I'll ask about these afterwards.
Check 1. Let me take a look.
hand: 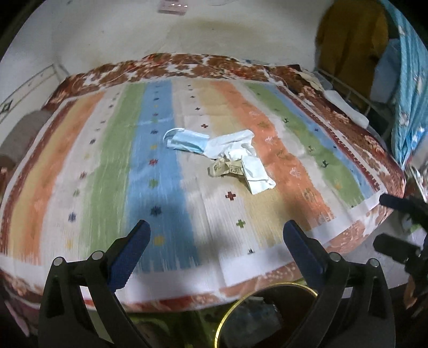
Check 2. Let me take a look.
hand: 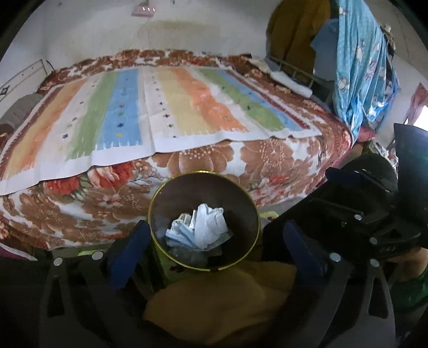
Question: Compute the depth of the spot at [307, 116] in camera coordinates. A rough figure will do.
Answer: roughly 0.70 m

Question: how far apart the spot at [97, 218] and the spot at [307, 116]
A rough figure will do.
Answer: roughly 0.97 m

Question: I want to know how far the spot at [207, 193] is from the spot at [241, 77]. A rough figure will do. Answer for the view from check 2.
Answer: roughly 0.91 m

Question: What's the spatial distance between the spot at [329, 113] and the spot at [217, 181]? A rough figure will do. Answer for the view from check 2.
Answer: roughly 0.87 m

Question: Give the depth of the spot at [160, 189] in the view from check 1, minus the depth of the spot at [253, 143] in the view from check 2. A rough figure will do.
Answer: -0.15 m

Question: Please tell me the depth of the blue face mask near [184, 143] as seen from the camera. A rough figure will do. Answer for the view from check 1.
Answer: roughly 0.37 m

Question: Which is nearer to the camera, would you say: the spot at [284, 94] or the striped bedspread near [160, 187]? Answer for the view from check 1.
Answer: the striped bedspread near [160, 187]

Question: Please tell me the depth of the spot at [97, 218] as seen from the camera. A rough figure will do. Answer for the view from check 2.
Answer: roughly 0.37 m

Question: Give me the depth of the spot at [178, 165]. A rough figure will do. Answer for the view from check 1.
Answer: roughly 0.35 m

